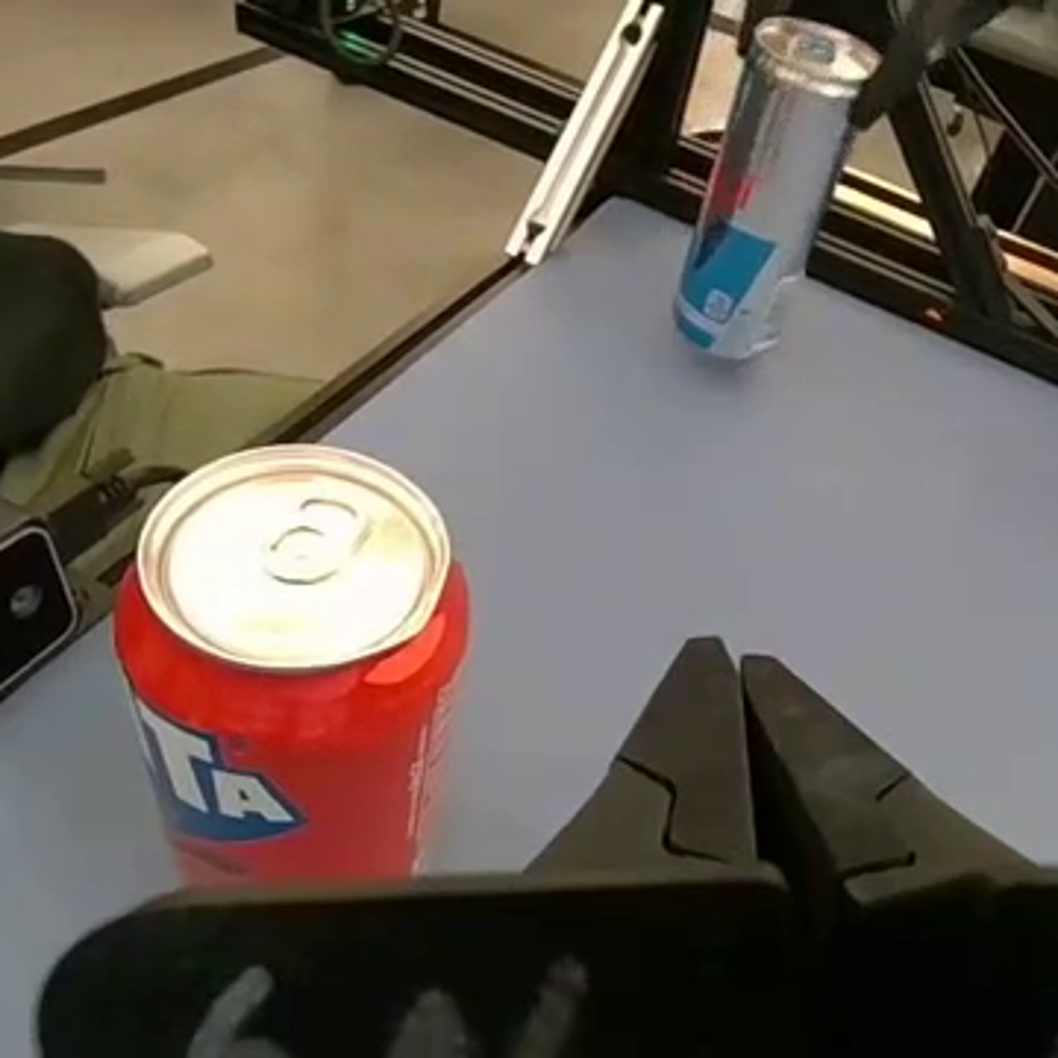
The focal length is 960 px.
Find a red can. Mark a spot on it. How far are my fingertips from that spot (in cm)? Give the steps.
Where the fingertips would meet: pixel (747, 696), depth ≈ 10.9 cm
Red can: pixel (292, 627), depth ≈ 16.5 cm
Forward = object depth − fingertip depth = 16.5 − 10.9 = 5.6 cm
Right of the fingertips ≈ -7.3 cm
Down from the fingertips ≈ -0.2 cm
Straight-line distance = √(forward² + right² + down²) = √(5.6² + (-7.3)² + (-0.2)²) = 9.2 cm
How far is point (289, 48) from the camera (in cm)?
59.6
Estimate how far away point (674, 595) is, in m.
0.35
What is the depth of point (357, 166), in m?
2.16
